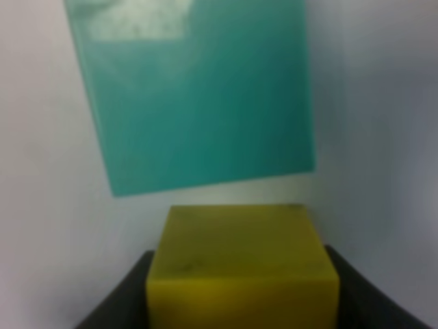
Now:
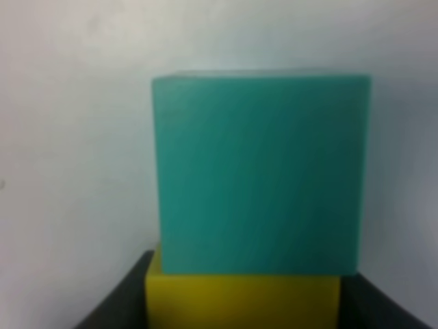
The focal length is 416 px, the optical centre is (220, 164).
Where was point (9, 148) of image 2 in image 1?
out of view
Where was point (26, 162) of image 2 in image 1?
out of view
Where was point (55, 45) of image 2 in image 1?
out of view
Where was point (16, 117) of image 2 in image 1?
out of view
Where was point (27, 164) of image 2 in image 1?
out of view
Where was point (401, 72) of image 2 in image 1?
out of view
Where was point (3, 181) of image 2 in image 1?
out of view
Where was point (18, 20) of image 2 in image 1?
out of view
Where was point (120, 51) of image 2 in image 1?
out of view
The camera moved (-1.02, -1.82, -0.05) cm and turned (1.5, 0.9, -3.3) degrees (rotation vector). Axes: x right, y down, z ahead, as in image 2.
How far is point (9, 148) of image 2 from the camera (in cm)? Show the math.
In image 1: out of view, so can't triangulate
Depth by eye ≈ 12.4 cm
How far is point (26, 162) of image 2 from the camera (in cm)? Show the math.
In image 1: out of view, so can't triangulate
Depth by eye ≈ 12.5 cm
